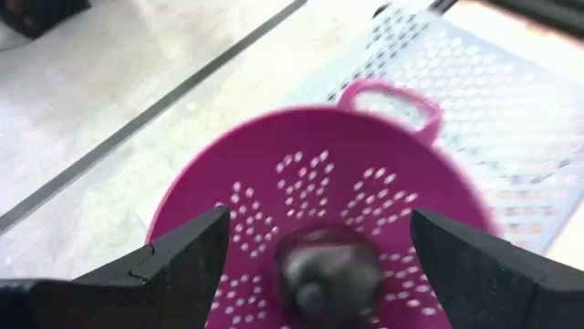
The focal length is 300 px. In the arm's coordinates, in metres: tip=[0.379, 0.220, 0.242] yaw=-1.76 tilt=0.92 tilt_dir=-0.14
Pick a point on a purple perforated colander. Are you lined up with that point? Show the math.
Purple perforated colander: pixel (317, 164)
Where the gripper would land, going straight down: (321, 266)
Gap right in the picture: about 0.000 m
Gap up in the picture: about 0.058 m
Picture right, in the arm's axes = (cos(yaw), sin(yaw)) = (cos(-1.76), sin(-1.76)) = (-0.188, -0.982)
Picture up, in the arm's axes = (-sin(yaw), cos(yaw)) = (0.982, -0.188)
Move = gap right * picture right + gap up * picture up = 0.000 * (-0.188, -0.982) + 0.058 * (0.982, -0.188) = (0.057, -0.011) m
Goal = tip + move = (0.379, 0.220) + (0.057, -0.011) = (0.436, 0.209) m
Distance to move = sqrt(0.057^2 + (-0.011)^2) = 0.058 m
Lined up (within 0.02 m)? 0.058 >= 0.02, so no
